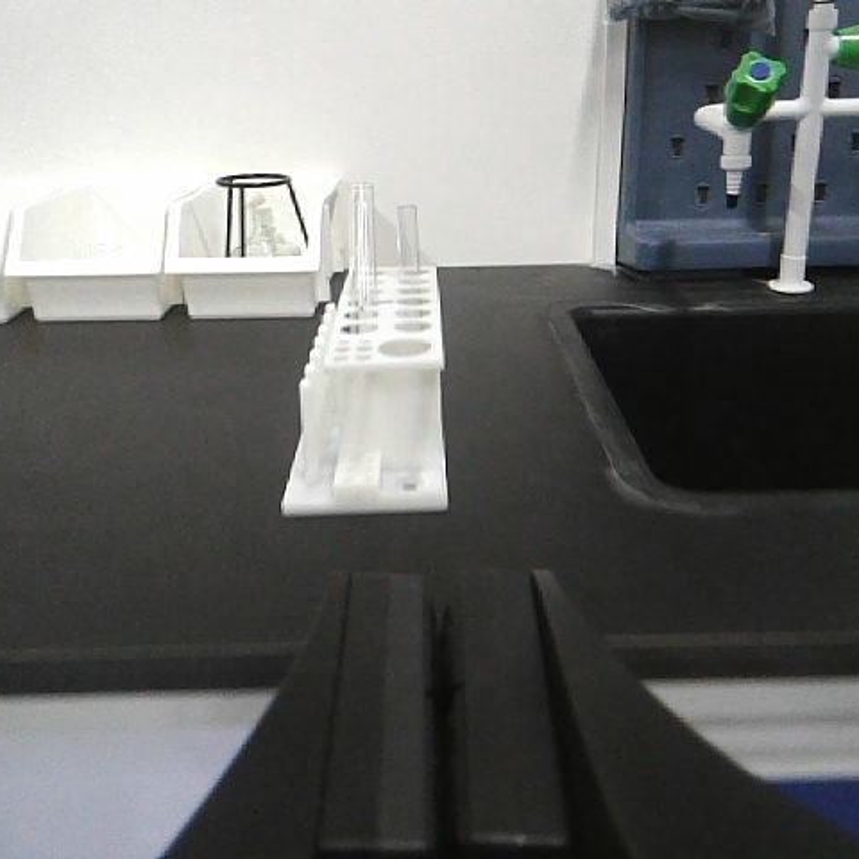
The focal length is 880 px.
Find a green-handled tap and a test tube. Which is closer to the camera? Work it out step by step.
Green-handled tap: pixel (756, 81), depth ≈ 70.6 cm
Test tube: pixel (407, 213), depth ≈ 107.5 cm
Comparison: 70.6 < 107.5
Closer to the camera: green-handled tap
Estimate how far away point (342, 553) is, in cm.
48.4
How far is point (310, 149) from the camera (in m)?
1.067
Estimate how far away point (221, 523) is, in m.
0.519
